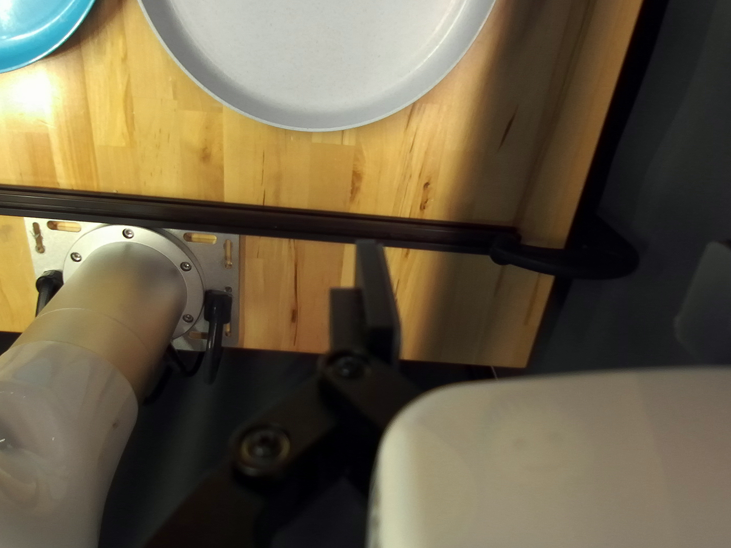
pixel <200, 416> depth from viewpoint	0.607 metres.
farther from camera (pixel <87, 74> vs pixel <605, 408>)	Pixel <87, 74>.
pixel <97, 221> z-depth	0.444 metres.
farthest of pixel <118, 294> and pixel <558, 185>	Pixel <558, 185>.
